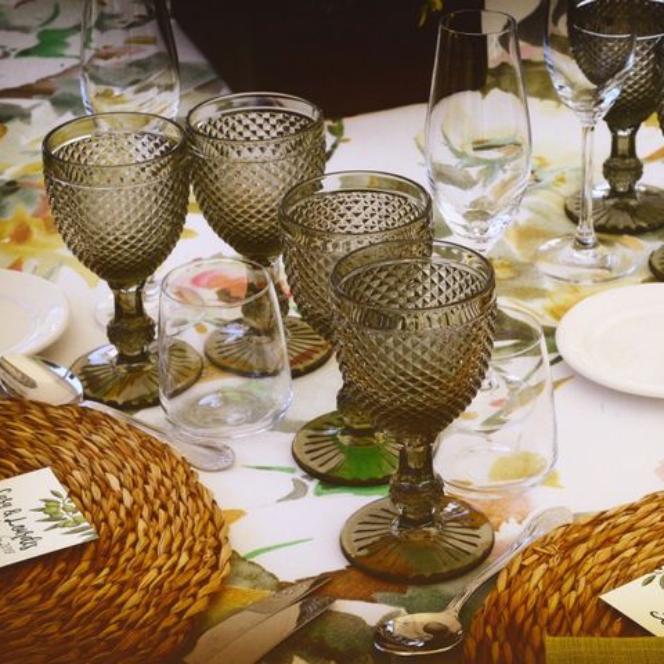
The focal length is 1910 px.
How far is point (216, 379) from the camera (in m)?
1.133
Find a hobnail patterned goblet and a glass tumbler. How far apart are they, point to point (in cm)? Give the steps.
Hobnail patterned goblet: at (414, 396), depth ≈ 95.8 cm
Glass tumbler: at (505, 417), depth ≈ 107.4 cm
Offset in the image plane ≈ 5.4 cm
Depth offset = 107.4 - 95.8 = 11.6 cm
Straight-line distance = √(offset in the image plane² + depth offset²) = √(5.4² + 11.6²) = 12.8 cm
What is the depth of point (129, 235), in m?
1.141
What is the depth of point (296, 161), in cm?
115.4
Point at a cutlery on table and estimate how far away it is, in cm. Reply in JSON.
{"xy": [71, 392], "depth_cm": 112.4}
